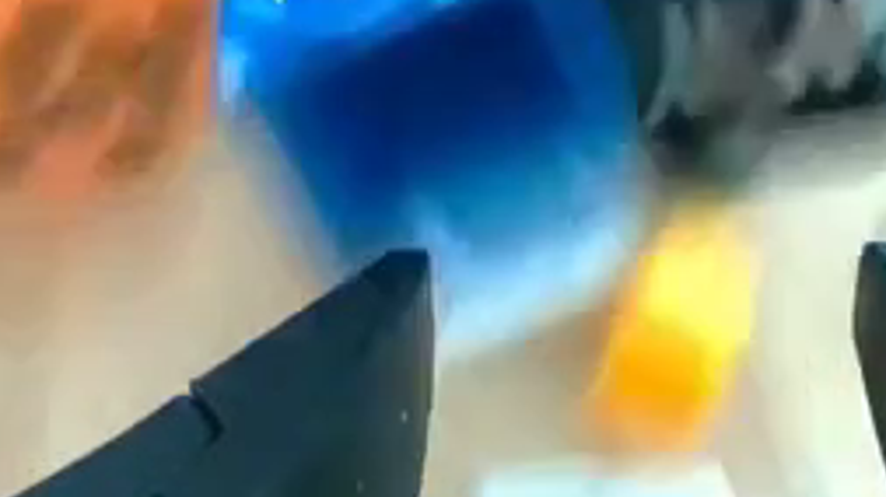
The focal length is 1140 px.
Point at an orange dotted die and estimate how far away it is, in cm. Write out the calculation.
Location: (684, 306)
Endpoints: (618, 309), (741, 350)
Apparent size = sqrt((741 - 618)^2 + (350 - 309)^2) = 130 px
Real size: about 3.3 cm
Depth = focal length * real size / apparent size = 1140 * 3.3 / 130 = 28.9 cm
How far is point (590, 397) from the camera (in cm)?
30.5
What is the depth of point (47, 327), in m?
0.26
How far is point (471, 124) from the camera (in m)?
0.12
